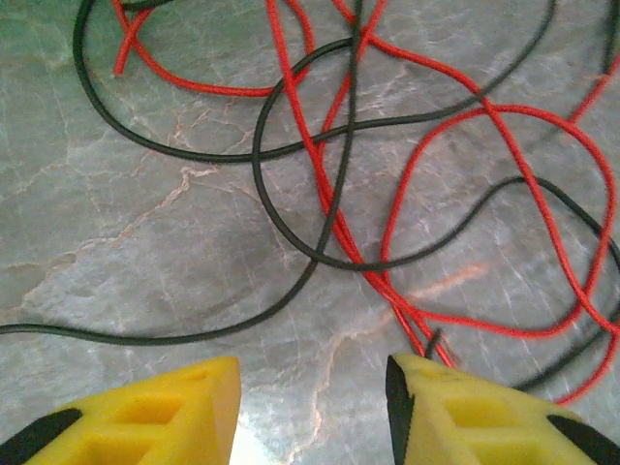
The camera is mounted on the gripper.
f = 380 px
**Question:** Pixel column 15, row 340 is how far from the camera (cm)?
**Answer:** Looks like 14.7cm.

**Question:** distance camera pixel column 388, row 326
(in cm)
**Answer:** About 16.6cm.

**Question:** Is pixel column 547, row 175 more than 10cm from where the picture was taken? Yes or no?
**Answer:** Yes.

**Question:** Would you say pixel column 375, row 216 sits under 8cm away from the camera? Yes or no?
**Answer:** No.

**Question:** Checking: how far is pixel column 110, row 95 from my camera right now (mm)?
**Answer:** It's roughly 152mm from the lens.

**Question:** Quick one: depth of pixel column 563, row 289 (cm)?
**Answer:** Estimated at 17.7cm.

